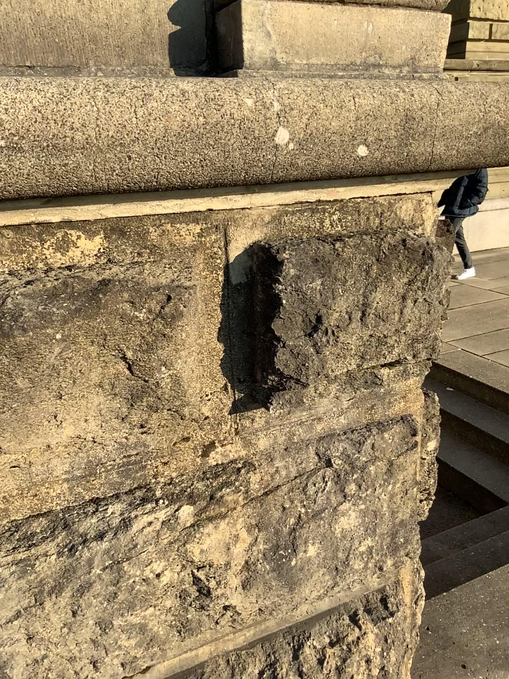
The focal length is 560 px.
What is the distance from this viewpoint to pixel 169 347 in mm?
857

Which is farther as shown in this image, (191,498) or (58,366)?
(191,498)

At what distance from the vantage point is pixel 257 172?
2.73 ft

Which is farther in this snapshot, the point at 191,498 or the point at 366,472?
the point at 366,472

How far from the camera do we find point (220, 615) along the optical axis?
3.60 feet

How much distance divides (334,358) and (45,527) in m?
0.57

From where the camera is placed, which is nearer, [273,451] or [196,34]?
[196,34]

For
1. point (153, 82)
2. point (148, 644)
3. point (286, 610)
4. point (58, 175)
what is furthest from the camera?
point (286, 610)

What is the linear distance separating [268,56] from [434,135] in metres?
0.30

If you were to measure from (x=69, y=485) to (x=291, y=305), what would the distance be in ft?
1.63

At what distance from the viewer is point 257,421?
1114 millimetres

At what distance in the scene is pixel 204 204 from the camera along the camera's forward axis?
3.03 ft

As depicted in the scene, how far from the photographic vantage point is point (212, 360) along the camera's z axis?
3.36 ft

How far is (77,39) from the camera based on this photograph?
2.94 ft

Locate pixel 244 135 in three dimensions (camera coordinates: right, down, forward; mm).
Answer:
(-13, -275, 788)

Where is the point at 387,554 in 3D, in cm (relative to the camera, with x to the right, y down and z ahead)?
(30, 50, 127)

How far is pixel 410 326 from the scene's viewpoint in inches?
42.4

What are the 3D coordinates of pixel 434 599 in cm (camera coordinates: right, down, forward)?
(71, 104, 219)

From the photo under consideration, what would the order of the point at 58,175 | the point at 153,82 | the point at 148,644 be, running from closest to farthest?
the point at 58,175 → the point at 153,82 → the point at 148,644

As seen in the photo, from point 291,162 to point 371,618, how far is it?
41.7 inches

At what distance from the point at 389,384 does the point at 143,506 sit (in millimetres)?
557

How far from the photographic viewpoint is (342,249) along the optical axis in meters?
0.99

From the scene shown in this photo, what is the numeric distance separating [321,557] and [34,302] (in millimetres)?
793
